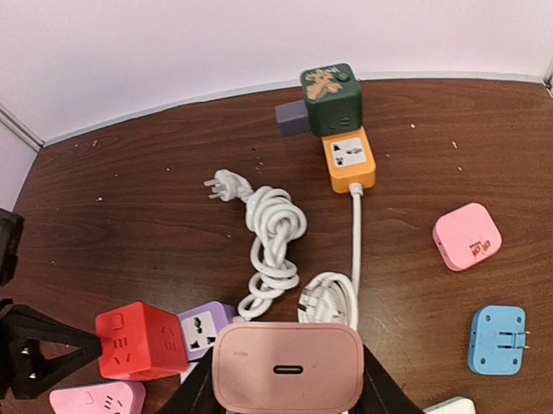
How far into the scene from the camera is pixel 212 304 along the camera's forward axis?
0.265 m

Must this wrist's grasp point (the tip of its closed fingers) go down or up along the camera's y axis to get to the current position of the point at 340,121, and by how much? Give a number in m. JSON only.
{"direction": "up", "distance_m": 0.142}

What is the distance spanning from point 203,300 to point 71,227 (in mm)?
300

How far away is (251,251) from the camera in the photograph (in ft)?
1.033

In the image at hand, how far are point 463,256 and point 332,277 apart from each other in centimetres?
13.0

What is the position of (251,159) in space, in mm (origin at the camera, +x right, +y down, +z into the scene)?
(-37, -58, 374)

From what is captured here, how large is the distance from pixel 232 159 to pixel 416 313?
287 mm

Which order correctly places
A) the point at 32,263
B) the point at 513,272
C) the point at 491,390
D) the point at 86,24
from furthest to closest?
the point at 32,263 > the point at 86,24 > the point at 513,272 > the point at 491,390

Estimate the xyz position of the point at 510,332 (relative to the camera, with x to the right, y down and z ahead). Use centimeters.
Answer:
(21.1, 11.8, 19.4)

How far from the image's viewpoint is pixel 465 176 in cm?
29.2

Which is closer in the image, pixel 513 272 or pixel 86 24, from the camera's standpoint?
pixel 513 272

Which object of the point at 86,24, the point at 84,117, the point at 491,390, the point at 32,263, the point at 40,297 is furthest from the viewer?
the point at 84,117

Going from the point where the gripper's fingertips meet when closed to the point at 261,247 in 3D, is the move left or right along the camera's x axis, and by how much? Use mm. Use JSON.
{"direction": "left", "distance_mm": 21}

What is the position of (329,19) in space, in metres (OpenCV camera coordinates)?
(0.067, -0.253, 0.341)

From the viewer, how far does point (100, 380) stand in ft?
0.906

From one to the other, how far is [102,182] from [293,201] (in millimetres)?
336

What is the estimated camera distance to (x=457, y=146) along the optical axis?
1.023ft

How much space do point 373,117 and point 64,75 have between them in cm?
56.0

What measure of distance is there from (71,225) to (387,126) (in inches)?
20.26

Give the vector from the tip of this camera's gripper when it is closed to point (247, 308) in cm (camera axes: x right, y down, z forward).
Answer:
(-3.4, 4.6, 17.9)

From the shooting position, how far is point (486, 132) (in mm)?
310

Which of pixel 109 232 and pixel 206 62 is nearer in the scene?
pixel 109 232

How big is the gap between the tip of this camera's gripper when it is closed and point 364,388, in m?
0.032

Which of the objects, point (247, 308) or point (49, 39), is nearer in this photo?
point (247, 308)

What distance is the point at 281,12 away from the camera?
33.7 cm

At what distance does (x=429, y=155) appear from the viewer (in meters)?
0.316

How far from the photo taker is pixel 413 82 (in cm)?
37.4
